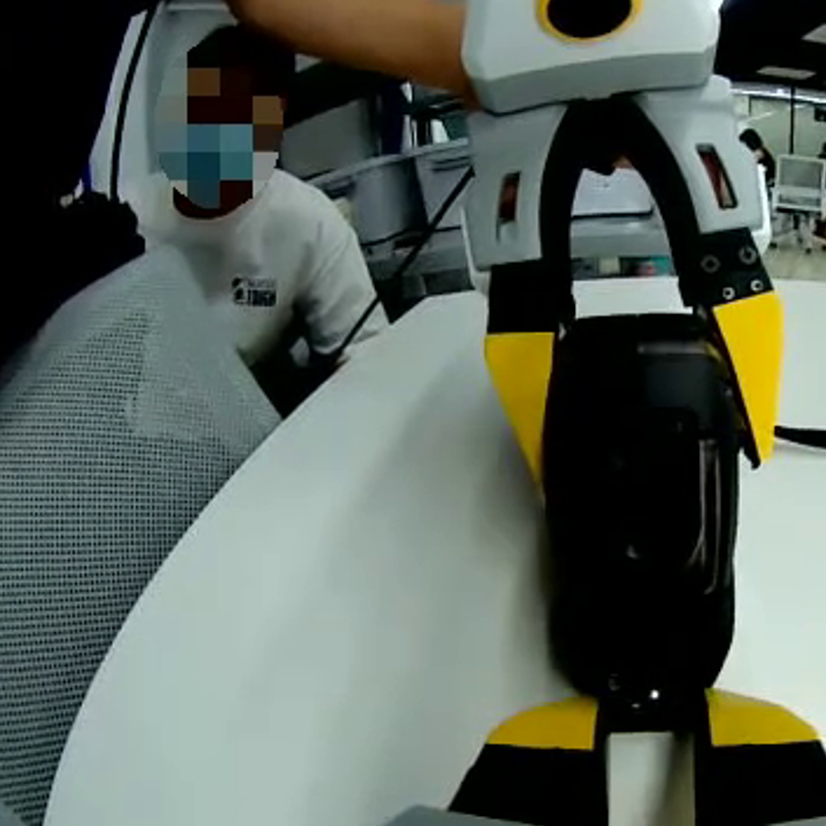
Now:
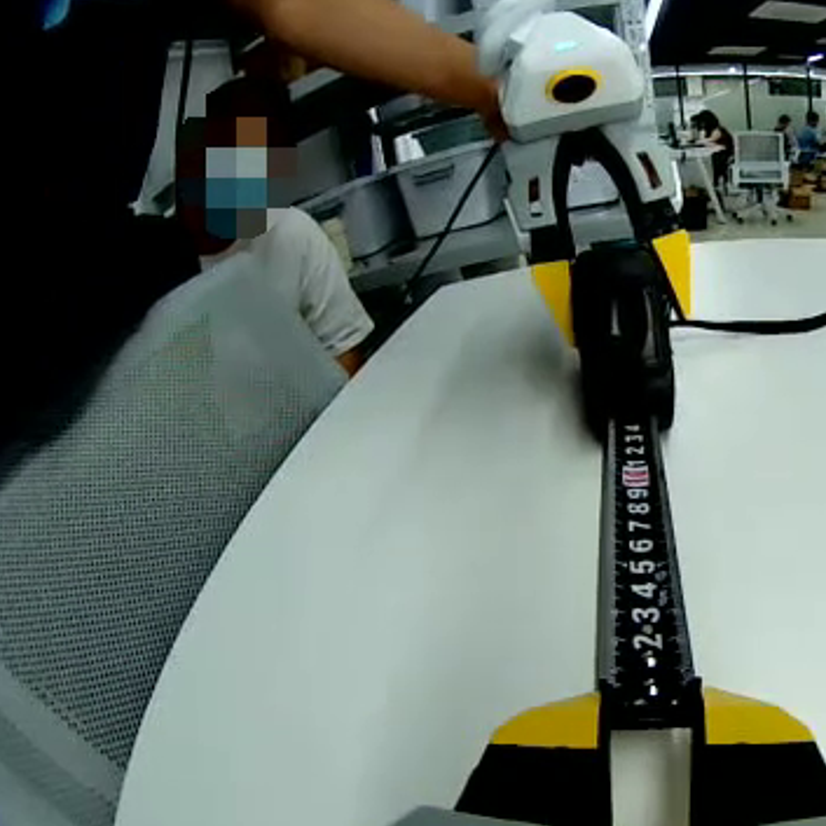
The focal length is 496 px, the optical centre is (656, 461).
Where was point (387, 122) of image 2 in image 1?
[420, 102]
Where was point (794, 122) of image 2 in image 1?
out of view
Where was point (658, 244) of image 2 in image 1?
[724, 315]
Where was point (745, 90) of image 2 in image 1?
[790, 113]
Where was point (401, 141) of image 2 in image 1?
[435, 123]
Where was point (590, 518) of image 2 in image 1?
out of view
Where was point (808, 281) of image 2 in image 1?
out of view
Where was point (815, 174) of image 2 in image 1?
out of view
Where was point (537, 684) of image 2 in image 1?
out of view
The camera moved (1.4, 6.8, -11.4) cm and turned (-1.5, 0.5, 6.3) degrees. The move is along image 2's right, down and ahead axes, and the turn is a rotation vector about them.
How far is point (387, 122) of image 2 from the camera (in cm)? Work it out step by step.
Match in image 1: (420, 102)
Lens distortion: too large to triangulate
Estimated depth ~ 182.3 cm
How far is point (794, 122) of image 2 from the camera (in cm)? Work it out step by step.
Match in image 1: out of view, so can't triangulate
Estimated depth ~ 487.5 cm
